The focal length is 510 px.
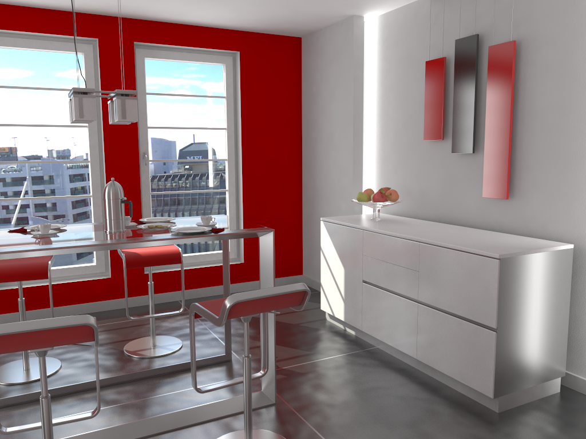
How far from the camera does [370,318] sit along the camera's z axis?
3.67m

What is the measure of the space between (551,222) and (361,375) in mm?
1506

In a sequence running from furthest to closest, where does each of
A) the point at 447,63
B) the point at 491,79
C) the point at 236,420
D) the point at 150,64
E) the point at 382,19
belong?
1. the point at 150,64
2. the point at 382,19
3. the point at 447,63
4. the point at 491,79
5. the point at 236,420

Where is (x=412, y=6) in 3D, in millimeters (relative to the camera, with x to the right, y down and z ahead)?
(956, -1704, 4045)

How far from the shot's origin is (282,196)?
5341 mm

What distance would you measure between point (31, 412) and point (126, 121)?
1.68 meters

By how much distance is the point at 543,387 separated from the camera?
2.92m

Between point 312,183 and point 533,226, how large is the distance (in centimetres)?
247

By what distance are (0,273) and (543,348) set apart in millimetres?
3218

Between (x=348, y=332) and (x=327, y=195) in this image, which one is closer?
(x=348, y=332)

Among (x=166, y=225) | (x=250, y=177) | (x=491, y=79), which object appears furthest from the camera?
(x=250, y=177)

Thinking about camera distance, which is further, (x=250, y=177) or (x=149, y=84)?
(x=250, y=177)

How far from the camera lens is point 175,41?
4660mm

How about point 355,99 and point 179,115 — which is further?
point 179,115

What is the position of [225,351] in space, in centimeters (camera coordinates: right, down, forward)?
(-46, 90, 346)

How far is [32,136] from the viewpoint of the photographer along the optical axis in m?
4.32

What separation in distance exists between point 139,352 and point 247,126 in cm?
248

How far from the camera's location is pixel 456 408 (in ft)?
9.21

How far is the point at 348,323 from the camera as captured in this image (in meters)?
3.93

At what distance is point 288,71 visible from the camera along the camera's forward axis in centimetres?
522

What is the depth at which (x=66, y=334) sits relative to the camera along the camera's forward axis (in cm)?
177

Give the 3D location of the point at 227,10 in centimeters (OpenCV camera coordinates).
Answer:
(-55, -175, 425)

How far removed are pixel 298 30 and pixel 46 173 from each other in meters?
2.67
